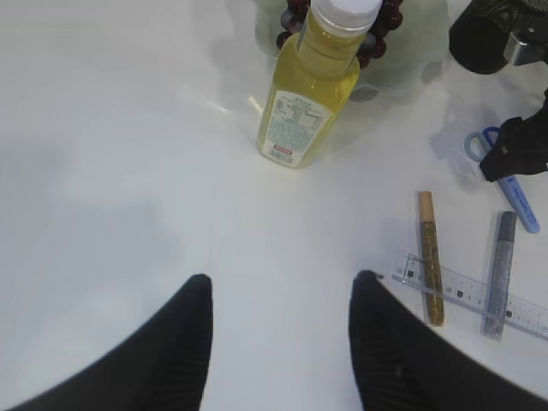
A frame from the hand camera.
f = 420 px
do i go right to grab the white cap? Return a boolean. true
Give me the depth of the bottle @ x=317, y=73. (Unit: centimeters) 29.3 centimeters
alignment move for the bottle @ x=317, y=73 (centimeters)? 2.6 centimeters to the right; 4.4 centimeters up
How far ahead along the tool axis is the white cap from the TCP (centimeters)? 16.6 centimeters
Vertical misalignment, gripper frame, to the white cap: how much and which way (centimeters)? 7.9 centimeters up
